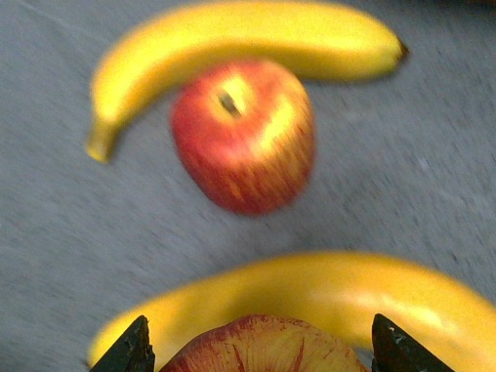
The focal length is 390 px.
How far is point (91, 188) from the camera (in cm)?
25.1
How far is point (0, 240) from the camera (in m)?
0.249
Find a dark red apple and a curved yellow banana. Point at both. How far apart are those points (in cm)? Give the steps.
Dark red apple: pixel (242, 119), depth ~ 16.6 cm
Curved yellow banana: pixel (325, 41), depth ~ 21.0 cm
Difference across the image ~ 7.4 cm
Depth difference = 21.0 - 16.6 = 4.4 cm
Distance = sqrt(difference across the image**2 + depth difference**2) = sqrt(7.4**2 + 4.4**2) = 8.6 cm
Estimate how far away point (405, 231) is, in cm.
19.4
